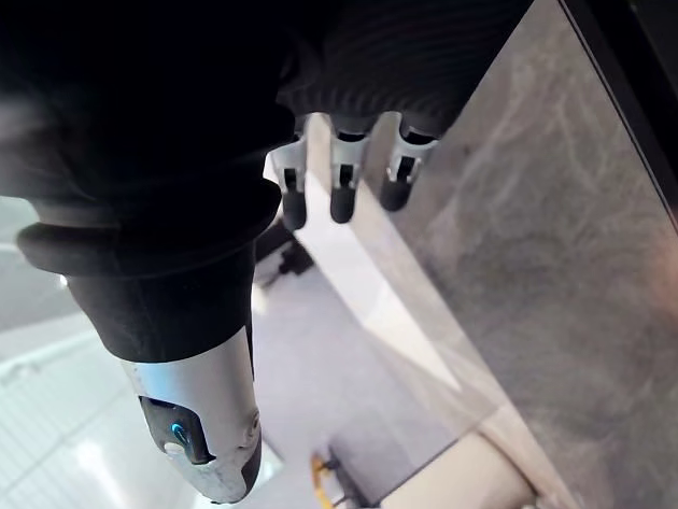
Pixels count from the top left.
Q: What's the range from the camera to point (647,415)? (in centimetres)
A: 20.7 centimetres
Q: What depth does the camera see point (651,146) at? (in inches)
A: 8.1 inches
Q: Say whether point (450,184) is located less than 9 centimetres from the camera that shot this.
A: no
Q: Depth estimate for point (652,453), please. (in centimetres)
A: 20.8 centimetres
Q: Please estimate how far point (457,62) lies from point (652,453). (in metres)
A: 0.290 metres
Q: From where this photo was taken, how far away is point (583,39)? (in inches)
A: 7.8 inches
